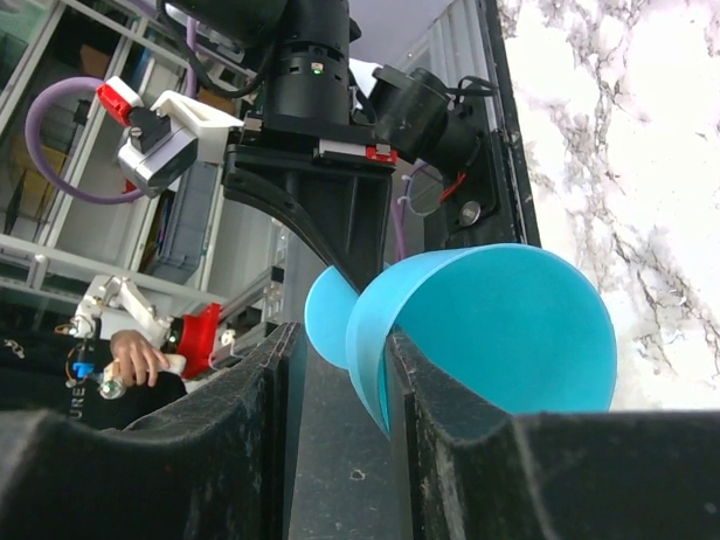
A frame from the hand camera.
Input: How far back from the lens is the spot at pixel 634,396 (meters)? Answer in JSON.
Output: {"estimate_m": 0.33}
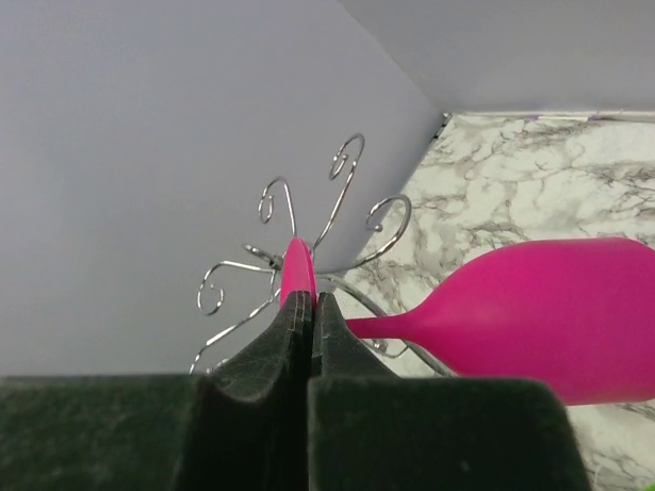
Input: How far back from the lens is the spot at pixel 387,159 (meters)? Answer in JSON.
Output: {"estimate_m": 0.87}
